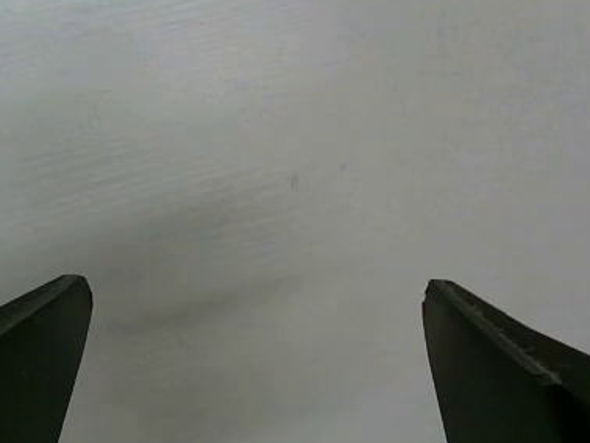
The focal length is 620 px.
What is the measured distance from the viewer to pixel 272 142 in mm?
292

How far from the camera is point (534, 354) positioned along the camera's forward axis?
95mm

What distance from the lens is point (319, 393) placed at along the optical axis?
1.096 ft

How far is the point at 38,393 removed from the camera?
119mm

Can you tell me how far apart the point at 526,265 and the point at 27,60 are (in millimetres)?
282

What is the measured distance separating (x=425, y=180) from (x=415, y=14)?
83mm

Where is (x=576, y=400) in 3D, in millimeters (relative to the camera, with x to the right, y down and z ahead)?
(35, 22, 77)

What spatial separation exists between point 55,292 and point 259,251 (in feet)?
0.578

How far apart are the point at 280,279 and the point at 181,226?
0.058 meters

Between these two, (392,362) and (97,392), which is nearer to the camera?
(97,392)

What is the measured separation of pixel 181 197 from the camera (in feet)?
0.936

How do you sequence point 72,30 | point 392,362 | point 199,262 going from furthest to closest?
point 392,362, point 199,262, point 72,30

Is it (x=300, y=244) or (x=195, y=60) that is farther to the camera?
(x=300, y=244)

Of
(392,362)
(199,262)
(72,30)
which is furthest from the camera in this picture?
(392,362)

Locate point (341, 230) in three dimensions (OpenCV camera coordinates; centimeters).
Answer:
(2.3, 0.4, 31.4)

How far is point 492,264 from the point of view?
1.142ft

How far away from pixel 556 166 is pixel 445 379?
9.82 inches

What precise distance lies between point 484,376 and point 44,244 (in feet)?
0.720

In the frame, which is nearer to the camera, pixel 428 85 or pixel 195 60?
pixel 195 60

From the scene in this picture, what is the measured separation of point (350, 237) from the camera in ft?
1.040

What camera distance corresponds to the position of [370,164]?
310mm

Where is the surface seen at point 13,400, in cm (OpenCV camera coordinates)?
(-5.1, 3.2, 10.8)

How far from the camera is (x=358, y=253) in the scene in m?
0.320
